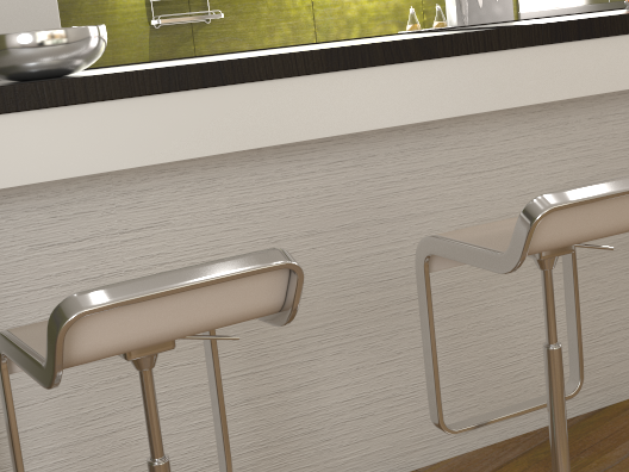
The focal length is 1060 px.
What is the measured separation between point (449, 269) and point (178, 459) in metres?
0.85

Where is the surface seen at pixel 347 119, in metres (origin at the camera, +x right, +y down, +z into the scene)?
(0.07, -0.26, 2.37)

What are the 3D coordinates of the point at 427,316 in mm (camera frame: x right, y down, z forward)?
(238, 169, 2233)

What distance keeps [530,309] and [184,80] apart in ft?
4.11

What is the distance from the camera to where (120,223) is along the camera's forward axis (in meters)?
2.39

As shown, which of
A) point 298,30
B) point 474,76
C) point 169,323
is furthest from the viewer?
point 298,30

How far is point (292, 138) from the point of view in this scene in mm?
2316

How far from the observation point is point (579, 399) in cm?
304

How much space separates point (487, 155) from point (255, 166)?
0.67m

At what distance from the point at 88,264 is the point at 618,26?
4.73 ft

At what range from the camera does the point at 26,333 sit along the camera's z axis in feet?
5.79

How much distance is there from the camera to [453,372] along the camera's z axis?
284cm

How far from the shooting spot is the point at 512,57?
2.54 m

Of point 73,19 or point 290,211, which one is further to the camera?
point 73,19

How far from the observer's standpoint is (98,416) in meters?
2.43

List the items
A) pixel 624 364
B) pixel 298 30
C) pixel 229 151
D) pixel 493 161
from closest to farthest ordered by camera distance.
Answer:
pixel 229 151 < pixel 493 161 < pixel 624 364 < pixel 298 30

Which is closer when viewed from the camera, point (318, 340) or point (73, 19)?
point (318, 340)

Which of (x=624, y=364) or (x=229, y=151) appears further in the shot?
(x=624, y=364)

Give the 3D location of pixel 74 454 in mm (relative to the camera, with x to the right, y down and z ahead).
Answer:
(-536, 488, 2417)

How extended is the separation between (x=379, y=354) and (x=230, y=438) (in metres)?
0.44

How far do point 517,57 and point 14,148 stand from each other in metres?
1.20

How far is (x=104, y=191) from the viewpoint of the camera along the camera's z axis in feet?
7.74

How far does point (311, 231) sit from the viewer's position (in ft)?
8.52
